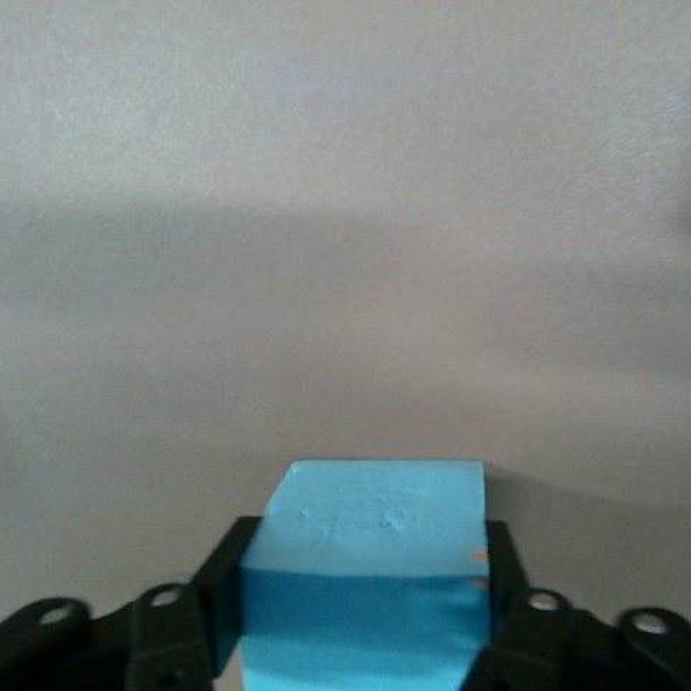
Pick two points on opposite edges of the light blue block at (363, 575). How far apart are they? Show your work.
True size ≈ 5.7 cm
Opposite edges: (242, 575), (487, 575)
Apparent size = 487 − 242 = 245 px
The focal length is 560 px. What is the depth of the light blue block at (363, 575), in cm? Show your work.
Distance from the camera = focal length × true size ÷ apparent size = 560 × 5.7 ÷ 245 = 13.0 cm
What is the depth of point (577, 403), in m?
0.167
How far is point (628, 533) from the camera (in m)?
0.176
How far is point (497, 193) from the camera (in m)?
0.154
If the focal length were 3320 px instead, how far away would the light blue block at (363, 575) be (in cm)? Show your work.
Distance from the camera = focal length × true size ÷ apparent size = 3320 × 5.7 ÷ 245 = 77.2 cm
